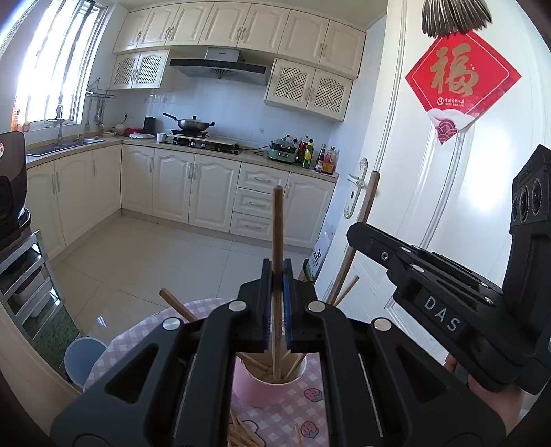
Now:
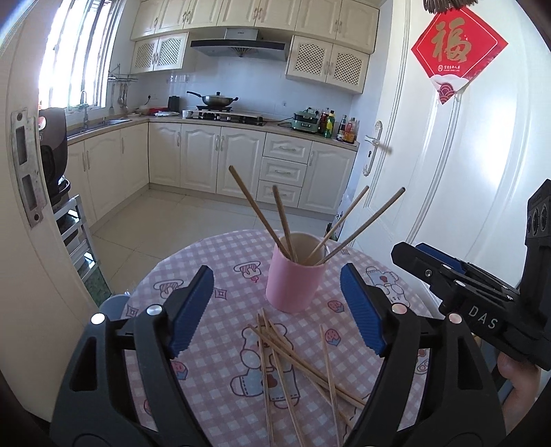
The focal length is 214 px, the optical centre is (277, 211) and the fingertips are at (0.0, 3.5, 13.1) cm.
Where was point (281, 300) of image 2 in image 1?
[251, 393]
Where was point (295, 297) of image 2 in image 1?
[266, 390]
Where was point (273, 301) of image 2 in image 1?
[241, 395]
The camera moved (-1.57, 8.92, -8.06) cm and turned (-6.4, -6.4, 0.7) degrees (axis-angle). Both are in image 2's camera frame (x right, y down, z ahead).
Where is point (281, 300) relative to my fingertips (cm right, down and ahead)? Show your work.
Same point in image 1: (251, 393)
Lens distortion: too large to triangulate
Depth ≈ 30.3 cm
Right of the camera ≈ 0.6 cm
Down from the camera ≈ 13.4 cm
Offset = (right, down, depth) − fingertips = (0.6, 13.4, 30.3) − (0.0, 3.5, 13.1) = (0.6, 9.9, 17.2) cm
Between the fingers? no
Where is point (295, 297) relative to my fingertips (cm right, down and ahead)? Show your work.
Same point in image 1: (266, 390)
Lens distortion: too large to triangulate
Depth ≈ 29.5 cm
Right of the camera ≈ 2.6 cm
Down from the camera ≈ 12.7 cm
Offset = (right, down, depth) − fingertips = (2.6, 12.7, 29.5) − (0.0, 3.5, 13.1) = (2.6, 9.2, 16.4) cm
Between the fingers? no
